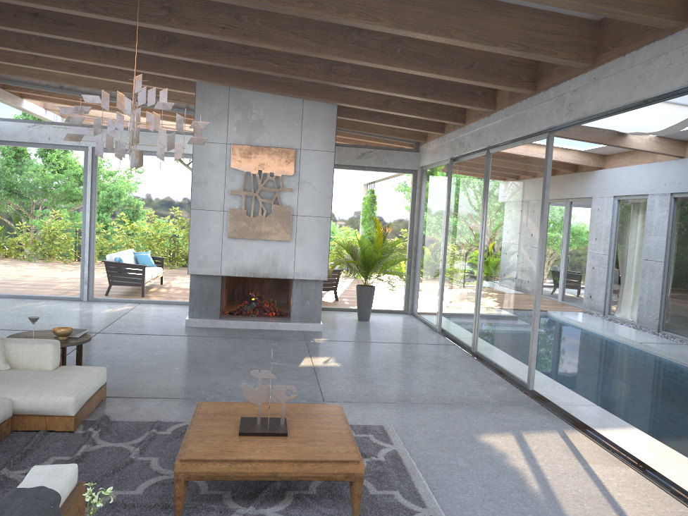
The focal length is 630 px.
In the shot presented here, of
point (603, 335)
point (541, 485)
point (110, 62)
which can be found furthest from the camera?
point (603, 335)

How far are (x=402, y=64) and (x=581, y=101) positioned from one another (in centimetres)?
178

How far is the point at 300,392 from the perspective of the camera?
6.06 meters

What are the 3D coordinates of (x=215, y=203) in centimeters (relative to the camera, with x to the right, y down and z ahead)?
(-186, -79, 907)

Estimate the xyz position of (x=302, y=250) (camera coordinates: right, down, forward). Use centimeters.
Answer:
(-61, -11, 927)

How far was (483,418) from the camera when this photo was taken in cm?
559

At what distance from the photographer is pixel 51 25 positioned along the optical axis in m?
6.96

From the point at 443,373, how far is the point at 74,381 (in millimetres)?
3981

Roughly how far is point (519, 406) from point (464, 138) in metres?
4.24

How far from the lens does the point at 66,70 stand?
914 cm

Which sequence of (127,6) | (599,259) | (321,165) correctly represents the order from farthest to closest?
(599,259) → (321,165) → (127,6)

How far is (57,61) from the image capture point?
9121mm

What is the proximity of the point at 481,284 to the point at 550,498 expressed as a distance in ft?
14.7

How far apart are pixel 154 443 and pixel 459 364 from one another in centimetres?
425

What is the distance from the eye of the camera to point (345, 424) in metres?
4.14

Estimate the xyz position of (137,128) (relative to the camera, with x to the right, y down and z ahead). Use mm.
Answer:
(-1131, -707, 3430)

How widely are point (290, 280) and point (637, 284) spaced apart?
666 cm

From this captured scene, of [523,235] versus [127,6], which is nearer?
[127,6]

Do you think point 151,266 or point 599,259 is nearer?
point 151,266

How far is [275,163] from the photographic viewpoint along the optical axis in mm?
9094

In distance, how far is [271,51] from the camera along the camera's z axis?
727 centimetres

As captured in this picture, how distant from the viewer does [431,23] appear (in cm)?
513
